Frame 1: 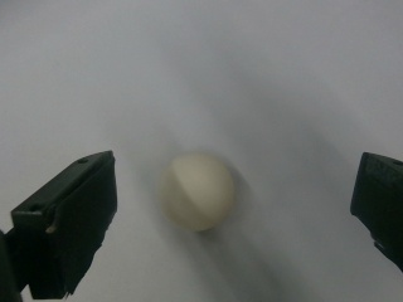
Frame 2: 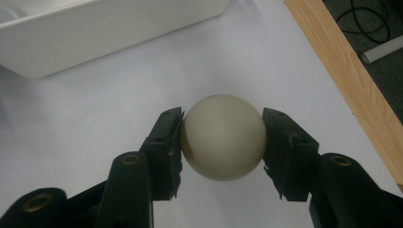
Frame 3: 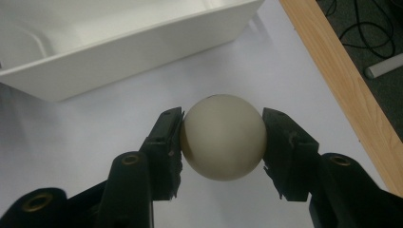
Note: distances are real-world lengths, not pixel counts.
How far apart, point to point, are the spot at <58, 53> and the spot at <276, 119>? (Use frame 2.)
21.3 cm.
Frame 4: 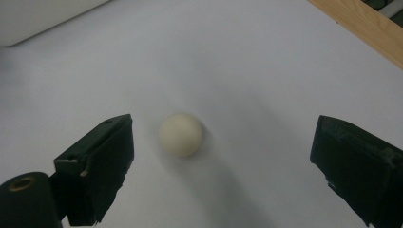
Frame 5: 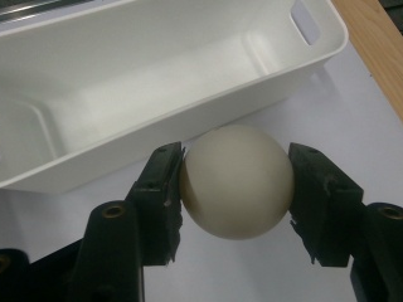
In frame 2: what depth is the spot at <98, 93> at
23.9 cm.
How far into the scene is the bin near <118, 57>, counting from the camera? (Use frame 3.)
19.8 cm.
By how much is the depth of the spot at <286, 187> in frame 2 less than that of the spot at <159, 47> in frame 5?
18.6 cm.
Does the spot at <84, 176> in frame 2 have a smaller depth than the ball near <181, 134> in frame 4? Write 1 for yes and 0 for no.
0
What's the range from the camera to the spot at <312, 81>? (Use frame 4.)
24.3 cm.
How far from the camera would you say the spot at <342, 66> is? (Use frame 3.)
36.1 cm.
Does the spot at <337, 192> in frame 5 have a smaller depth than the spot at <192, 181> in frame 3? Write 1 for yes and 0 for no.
1
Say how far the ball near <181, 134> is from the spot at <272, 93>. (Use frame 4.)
12.1 cm.
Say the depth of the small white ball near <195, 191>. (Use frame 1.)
12.5 cm.
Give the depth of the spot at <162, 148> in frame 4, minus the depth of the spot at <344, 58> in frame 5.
-10.9 cm.
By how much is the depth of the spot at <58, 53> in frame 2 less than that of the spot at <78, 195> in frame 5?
4.9 cm.
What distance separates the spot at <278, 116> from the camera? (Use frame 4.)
22.4 cm.
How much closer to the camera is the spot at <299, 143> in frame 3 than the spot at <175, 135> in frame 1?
10.0 cm.
